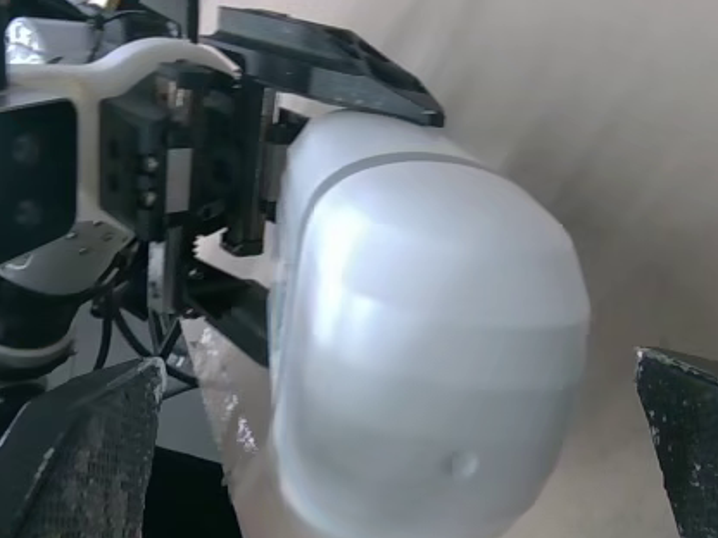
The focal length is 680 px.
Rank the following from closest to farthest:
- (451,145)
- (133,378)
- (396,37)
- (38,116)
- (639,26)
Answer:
(133,378)
(451,145)
(38,116)
(639,26)
(396,37)

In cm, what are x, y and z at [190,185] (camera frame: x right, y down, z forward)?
(-4.9, -2.4, 19.9)

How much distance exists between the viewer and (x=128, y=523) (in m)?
0.082

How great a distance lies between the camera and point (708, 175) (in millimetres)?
166

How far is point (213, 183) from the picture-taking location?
8.13 inches

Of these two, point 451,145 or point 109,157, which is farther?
point 109,157

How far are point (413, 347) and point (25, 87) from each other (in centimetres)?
14.0

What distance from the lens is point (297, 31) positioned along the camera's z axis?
0.174 meters

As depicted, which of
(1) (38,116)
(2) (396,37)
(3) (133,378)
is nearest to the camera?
(3) (133,378)

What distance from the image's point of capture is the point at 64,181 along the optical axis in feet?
0.599

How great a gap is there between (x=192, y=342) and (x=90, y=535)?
14.40 inches

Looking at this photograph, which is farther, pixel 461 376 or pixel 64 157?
pixel 64 157

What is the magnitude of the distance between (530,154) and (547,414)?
0.461 feet

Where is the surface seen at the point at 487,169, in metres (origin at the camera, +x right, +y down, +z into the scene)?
(0.023, -0.018, 0.125)

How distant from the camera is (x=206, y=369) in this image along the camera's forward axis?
1.301 feet

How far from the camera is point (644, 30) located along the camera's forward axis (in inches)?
7.92

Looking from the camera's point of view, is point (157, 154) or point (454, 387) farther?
point (157, 154)

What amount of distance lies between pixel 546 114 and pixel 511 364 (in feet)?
0.489

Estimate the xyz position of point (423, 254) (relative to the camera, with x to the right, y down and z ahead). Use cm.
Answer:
(0.9, -0.2, 9.5)

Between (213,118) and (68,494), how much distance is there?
149 mm

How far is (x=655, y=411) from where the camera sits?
92 millimetres

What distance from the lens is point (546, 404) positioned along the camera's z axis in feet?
0.317

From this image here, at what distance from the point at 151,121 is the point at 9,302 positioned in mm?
177
